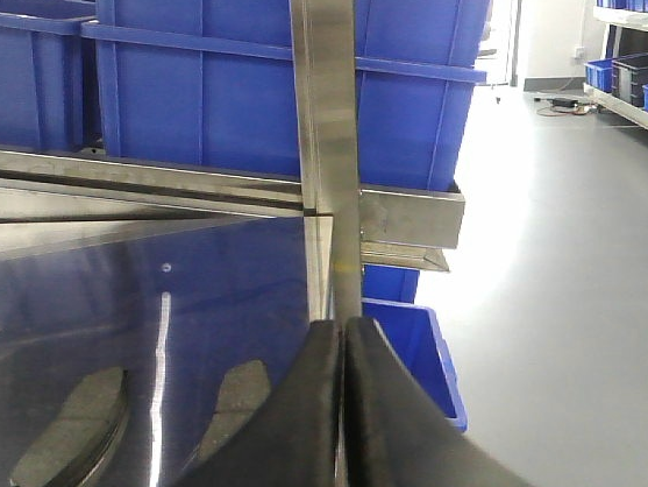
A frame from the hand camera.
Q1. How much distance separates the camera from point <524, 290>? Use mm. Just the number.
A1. 2364

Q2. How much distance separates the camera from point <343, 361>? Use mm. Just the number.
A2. 104

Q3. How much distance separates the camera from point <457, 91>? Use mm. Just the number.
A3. 719

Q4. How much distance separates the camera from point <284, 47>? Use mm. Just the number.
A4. 672

